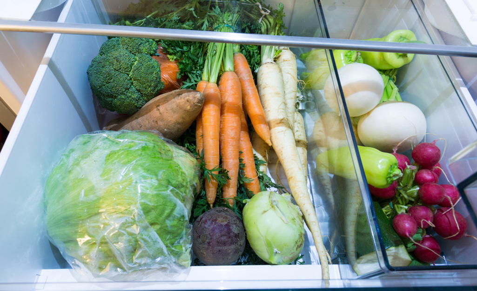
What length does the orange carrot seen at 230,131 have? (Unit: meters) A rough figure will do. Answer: 0.19
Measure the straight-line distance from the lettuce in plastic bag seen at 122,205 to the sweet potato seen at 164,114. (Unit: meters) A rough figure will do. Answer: 0.14
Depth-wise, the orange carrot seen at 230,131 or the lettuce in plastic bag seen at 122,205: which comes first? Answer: lettuce in plastic bag
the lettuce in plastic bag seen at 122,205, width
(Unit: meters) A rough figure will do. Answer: 0.15
